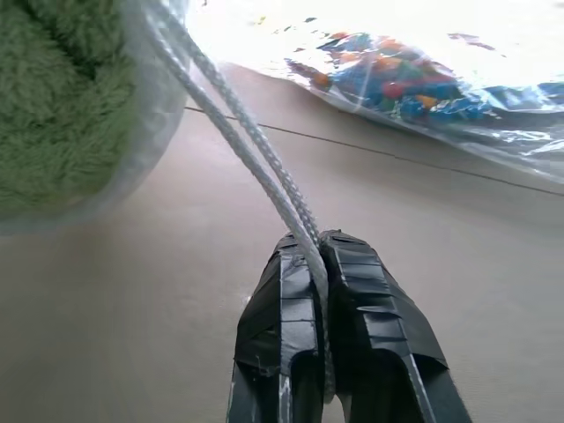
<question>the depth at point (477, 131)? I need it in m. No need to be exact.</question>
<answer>0.20 m</answer>
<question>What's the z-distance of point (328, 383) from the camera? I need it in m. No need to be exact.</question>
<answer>0.07 m</answer>
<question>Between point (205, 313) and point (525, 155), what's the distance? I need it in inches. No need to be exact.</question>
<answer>8 in</answer>
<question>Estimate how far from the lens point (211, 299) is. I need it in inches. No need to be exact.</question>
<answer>6 in</answer>
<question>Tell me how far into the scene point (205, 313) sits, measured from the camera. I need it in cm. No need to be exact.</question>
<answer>14 cm</answer>
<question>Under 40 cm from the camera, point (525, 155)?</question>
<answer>Yes</answer>
